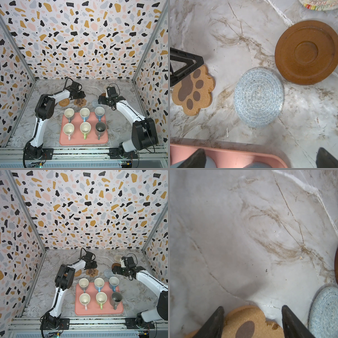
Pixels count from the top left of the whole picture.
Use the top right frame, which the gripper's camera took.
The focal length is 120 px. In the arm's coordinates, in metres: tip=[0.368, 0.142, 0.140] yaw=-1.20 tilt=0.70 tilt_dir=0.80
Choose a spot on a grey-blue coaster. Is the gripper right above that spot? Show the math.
Grey-blue coaster: at (258, 97)
Spot straight below the gripper: (282, 129)
Gap right in the image ~ -0.042 m
Gap up in the image ~ 0.055 m
Image right, in the arm's axes = (cos(yaw), sin(yaw)) = (cos(-1.20), sin(-1.20)) = (0.362, -0.932)
Image up, in the arm's axes = (-sin(yaw), cos(yaw)) = (0.932, 0.362)
Move = gap right * image right + gap up * image up = -0.042 * (0.362, -0.932) + 0.055 * (0.932, 0.362) = (0.036, 0.059) m
New position = tip + move = (0.368, 0.142) + (0.036, 0.059) = (0.404, 0.201) m
Length of the move = sqrt(0.036**2 + 0.059**2) = 0.069 m
Lined up (within 0.02 m)? 0.069 >= 0.02, so no
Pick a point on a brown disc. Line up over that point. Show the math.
Brown disc: at (308, 52)
Spot straight below the gripper: (282, 129)
Gap right in the image ~ 0.051 m
Gap up in the image ~ 0.127 m
Image right, in the arm's axes = (cos(yaw), sin(yaw)) = (cos(-1.20), sin(-1.20)) = (0.362, -0.932)
Image up, in the arm's axes = (-sin(yaw), cos(yaw)) = (0.932, 0.362)
Move = gap right * image right + gap up * image up = 0.051 * (0.362, -0.932) + 0.127 * (0.932, 0.362) = (0.137, -0.002) m
New position = tip + move = (0.368, 0.142) + (0.137, -0.002) = (0.505, 0.140) m
Length of the move = sqrt(0.137**2 + (-0.002)**2) = 0.137 m
Lined up before moving (within 0.02 m)? 0.137 >= 0.02, so no
